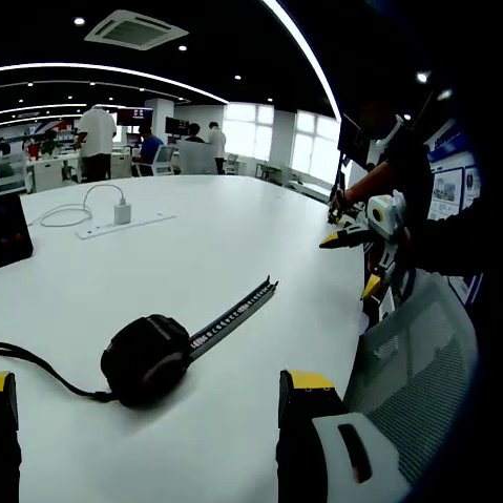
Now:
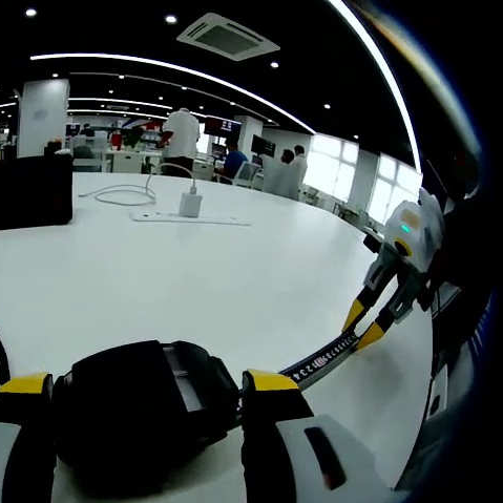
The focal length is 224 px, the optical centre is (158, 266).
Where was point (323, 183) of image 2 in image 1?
[242, 147]
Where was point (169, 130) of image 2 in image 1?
[84, 131]
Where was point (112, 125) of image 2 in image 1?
[25, 133]
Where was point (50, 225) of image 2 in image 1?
[17, 261]
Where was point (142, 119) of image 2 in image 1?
[53, 121]
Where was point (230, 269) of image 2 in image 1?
[166, 261]
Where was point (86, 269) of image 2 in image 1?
[66, 289]
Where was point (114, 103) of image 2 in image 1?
[25, 111]
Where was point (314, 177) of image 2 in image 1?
[232, 144]
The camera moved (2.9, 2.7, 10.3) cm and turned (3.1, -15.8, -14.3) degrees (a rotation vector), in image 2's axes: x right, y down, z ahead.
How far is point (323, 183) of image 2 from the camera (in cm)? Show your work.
Same point in image 1: (242, 147)
Lens distortion: too large to triangulate
Estimated depth ≈ 430.2 cm
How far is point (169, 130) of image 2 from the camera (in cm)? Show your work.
Same point in image 1: (84, 131)
Lens distortion: too large to triangulate
Estimated depth ≈ 249.8 cm
